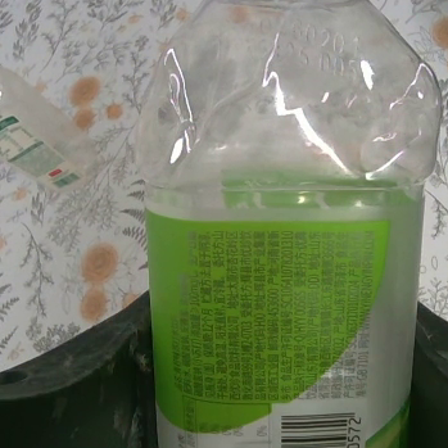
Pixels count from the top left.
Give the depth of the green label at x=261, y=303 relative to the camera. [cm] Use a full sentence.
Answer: From the viewpoint of this photo, the green label at x=261, y=303 is 8.0cm away.
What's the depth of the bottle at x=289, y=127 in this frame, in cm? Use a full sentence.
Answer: The range from the camera to the bottle at x=289, y=127 is 7.9cm.
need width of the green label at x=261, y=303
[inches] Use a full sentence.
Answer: The real-world width of the green label at x=261, y=303 is close to 1.5in.
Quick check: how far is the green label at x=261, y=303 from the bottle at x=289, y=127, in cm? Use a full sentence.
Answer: The distance of the green label at x=261, y=303 from the bottle at x=289, y=127 is about 2.8cm.
